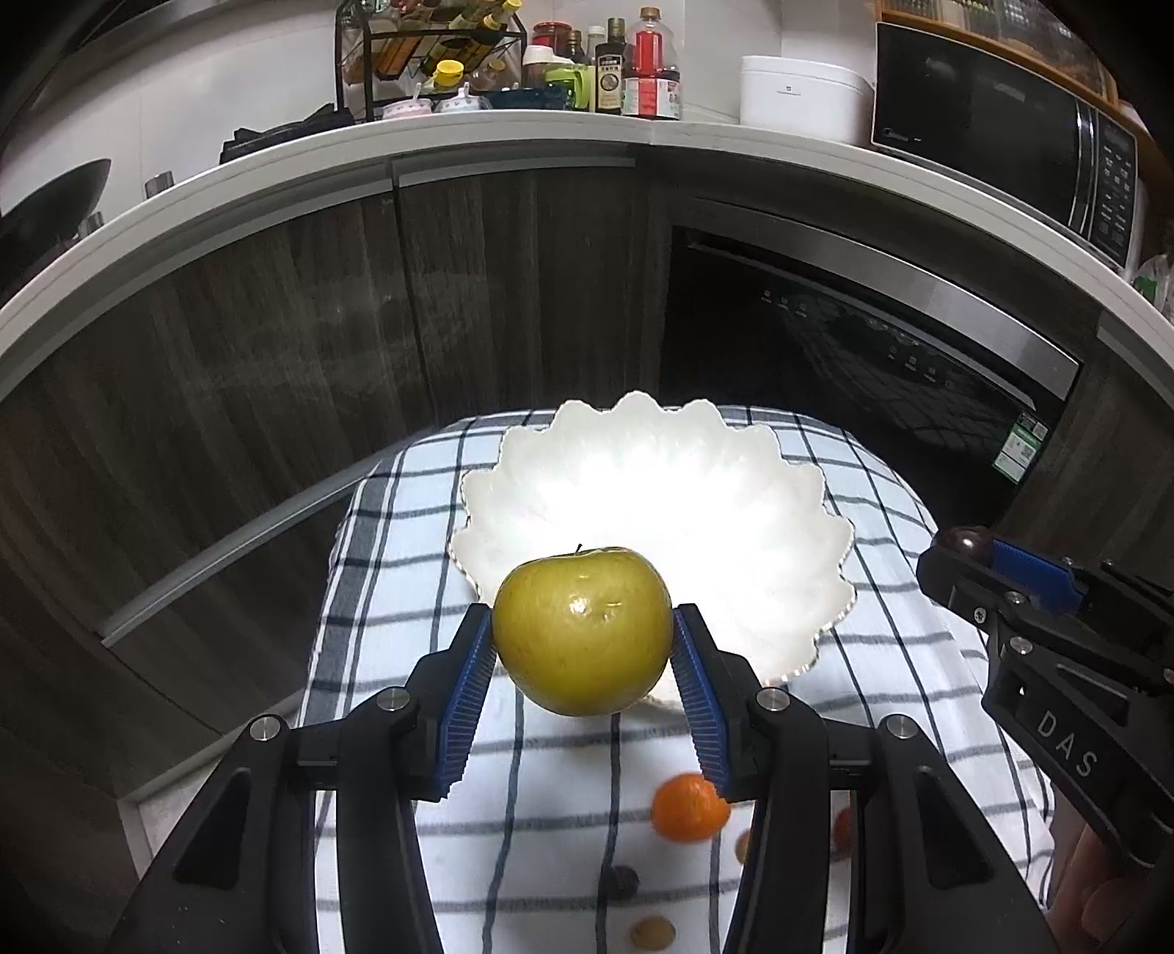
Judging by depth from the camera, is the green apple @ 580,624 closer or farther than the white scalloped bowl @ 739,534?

Closer

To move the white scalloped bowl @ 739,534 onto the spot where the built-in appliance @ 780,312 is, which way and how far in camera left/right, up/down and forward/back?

0.136 m to the right, 0.282 m up, 0.167 m forward

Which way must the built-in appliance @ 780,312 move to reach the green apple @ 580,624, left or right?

Left

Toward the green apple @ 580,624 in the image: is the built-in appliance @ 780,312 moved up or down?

Down

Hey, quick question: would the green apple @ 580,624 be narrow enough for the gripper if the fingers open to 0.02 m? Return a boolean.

False

